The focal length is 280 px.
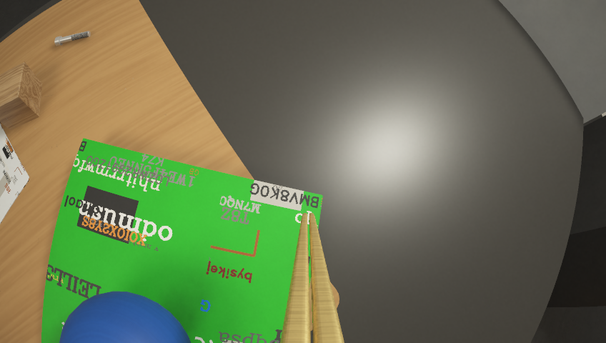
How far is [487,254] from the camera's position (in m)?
0.22

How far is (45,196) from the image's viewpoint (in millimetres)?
142

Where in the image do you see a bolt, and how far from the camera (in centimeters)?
(71, 38), 17.2 centimeters

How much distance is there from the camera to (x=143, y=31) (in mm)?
198

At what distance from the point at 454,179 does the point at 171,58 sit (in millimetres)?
267

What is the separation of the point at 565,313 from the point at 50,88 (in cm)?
230.3

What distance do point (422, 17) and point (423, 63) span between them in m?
0.09

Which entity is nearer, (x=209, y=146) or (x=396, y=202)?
(x=209, y=146)

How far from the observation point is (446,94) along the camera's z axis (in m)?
0.26

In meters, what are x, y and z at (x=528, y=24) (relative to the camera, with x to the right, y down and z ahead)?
(0.499, -0.325, 0.415)

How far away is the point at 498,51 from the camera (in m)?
0.34

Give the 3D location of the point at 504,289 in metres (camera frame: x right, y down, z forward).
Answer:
(0.205, 0.120, 0.215)

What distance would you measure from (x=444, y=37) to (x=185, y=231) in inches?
14.15

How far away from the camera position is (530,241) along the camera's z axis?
242mm

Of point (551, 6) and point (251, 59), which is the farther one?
point (551, 6)

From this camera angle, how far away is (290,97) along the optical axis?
21.3 centimetres

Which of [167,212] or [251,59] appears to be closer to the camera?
[167,212]

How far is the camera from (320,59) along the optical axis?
23.3cm
